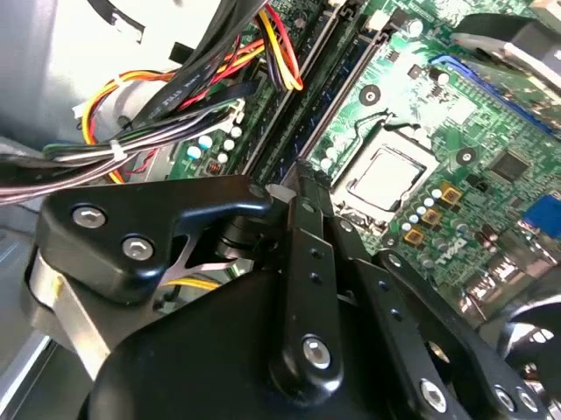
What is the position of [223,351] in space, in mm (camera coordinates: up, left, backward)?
(-26, 10, -63)

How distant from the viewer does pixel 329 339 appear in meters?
0.067

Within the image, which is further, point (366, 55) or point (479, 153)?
point (479, 153)

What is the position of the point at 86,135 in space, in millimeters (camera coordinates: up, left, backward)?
(39, 103, -185)

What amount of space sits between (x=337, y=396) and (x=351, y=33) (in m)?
0.160

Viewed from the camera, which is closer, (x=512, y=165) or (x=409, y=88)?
(x=409, y=88)

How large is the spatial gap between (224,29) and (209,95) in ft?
0.109

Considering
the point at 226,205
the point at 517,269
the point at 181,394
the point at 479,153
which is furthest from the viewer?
the point at 517,269

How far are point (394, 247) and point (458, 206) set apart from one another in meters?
0.051

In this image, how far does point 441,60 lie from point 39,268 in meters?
0.183

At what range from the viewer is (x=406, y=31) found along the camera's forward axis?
0.173 m

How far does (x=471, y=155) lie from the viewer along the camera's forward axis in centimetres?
21.1

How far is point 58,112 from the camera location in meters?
0.212

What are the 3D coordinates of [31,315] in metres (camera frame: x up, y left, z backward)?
(-0.024, 0.055, -0.076)

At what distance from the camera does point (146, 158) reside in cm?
21.5

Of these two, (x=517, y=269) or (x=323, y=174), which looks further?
(x=517, y=269)

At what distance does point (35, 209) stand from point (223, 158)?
137mm

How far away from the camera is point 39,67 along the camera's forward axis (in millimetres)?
198

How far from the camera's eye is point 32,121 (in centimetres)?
21.3

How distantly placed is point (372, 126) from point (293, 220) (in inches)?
4.60

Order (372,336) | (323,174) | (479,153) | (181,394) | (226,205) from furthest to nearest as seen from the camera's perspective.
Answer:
(479,153), (323,174), (226,205), (372,336), (181,394)

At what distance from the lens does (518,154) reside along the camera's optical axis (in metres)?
0.212

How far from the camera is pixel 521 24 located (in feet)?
0.384
